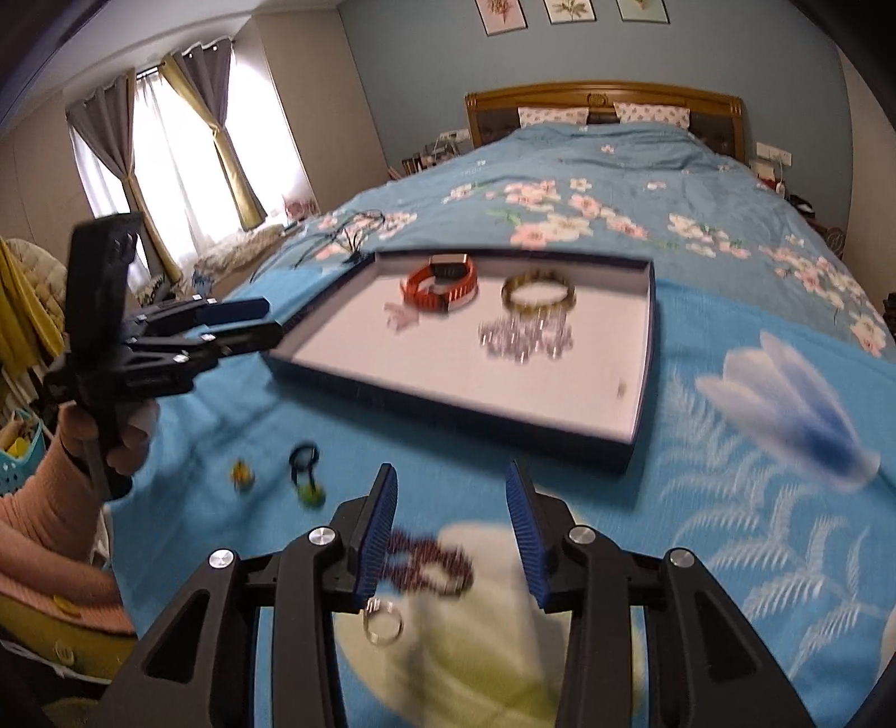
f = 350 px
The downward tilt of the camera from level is 39 degrees.
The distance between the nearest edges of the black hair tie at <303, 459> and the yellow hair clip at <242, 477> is 2.9 cm.
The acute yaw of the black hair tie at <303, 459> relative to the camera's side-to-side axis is 63 degrees.
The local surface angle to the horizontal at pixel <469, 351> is 0 degrees.
